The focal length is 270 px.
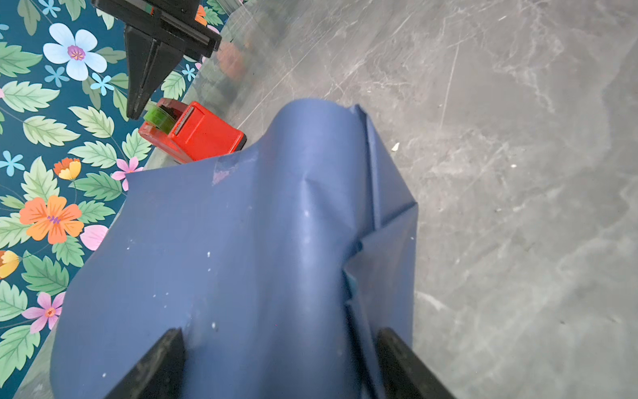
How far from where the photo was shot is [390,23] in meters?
0.252

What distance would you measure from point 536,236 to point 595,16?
0.386 ft

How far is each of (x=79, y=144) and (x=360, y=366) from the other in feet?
1.858

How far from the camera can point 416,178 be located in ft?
0.545

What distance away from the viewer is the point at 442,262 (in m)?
0.139

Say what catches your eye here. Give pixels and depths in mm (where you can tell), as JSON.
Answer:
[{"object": "dispenser", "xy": [204, 135], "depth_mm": 262}, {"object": "paper", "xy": [266, 239]}]

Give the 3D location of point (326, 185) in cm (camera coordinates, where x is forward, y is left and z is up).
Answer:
(9.2, -0.2, 0.5)

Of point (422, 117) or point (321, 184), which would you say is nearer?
point (321, 184)

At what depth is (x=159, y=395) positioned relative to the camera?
7.0 centimetres

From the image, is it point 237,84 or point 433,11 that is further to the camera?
point 237,84

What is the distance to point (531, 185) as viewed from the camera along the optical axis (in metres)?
0.136

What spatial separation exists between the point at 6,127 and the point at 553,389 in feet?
2.064

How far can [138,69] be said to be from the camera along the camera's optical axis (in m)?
0.215

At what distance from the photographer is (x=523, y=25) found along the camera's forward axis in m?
0.177

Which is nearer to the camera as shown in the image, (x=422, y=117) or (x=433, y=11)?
(x=422, y=117)

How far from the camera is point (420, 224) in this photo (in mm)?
153

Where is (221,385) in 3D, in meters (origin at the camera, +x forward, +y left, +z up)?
(0.080, 0.030, -0.053)

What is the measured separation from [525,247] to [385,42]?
19.1cm
